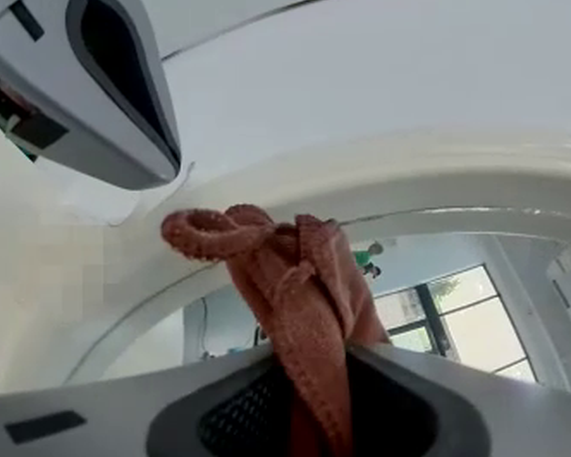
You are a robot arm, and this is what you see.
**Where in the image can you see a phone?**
This image doesn't seem to have a phone in it.

